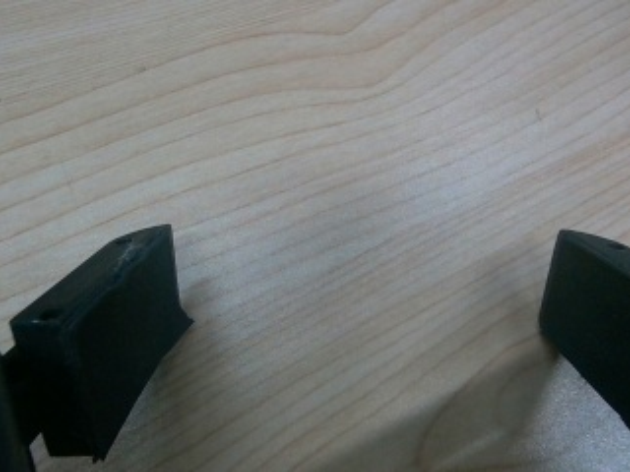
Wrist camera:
The range from the camera to the spot at pixel (522, 447) is 9cm.
Relative to the camera, the spot at pixel (398, 307) sits at a depth of 10cm.
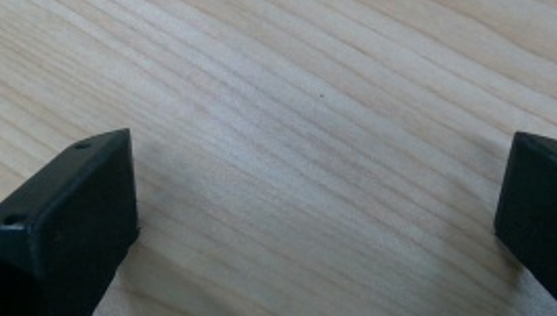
The range from the camera to the spot at pixel (54, 54) is 12cm.
Relative to the camera, the spot at pixel (91, 294) sits at a depth of 7cm.
